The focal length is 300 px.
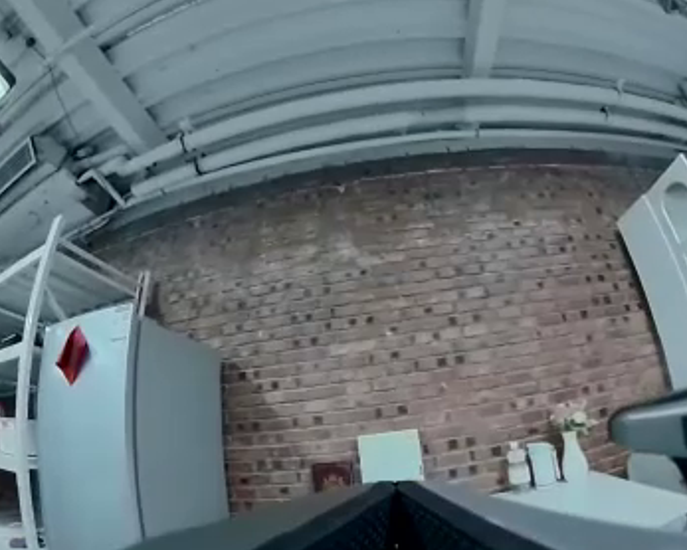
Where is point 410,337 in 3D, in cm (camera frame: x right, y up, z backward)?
(28.0, -25.9, -120.5)

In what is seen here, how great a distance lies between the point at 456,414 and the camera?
1.031 meters

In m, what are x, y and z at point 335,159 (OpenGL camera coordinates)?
(-0.053, 0.660, -1.697)

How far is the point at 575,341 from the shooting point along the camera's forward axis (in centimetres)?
105.1

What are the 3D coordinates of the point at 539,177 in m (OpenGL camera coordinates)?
(1.065, 0.589, -1.456)

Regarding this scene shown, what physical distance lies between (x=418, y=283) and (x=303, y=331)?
552mm

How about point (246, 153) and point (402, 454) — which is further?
point (246, 153)

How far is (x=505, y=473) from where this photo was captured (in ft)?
2.898

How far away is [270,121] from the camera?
1.367 m

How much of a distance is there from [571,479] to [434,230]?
122.4 centimetres

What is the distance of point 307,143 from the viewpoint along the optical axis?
150.4 cm

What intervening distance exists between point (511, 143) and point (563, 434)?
1.569m

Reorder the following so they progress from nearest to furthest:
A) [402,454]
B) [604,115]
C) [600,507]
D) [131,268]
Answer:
[600,507] → [402,454] → [604,115] → [131,268]

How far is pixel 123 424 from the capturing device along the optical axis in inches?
26.49

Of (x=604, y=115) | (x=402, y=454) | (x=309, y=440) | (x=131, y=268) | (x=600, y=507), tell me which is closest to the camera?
(x=600, y=507)

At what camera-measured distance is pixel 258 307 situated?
4.598 feet

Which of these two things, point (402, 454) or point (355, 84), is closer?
point (402, 454)

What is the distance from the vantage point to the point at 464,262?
4.298 ft

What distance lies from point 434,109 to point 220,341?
1530 mm

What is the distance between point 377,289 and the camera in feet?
4.356

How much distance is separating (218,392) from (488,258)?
1.345 meters

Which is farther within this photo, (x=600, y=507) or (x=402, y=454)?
(x=402, y=454)

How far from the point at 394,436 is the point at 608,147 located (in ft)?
7.119
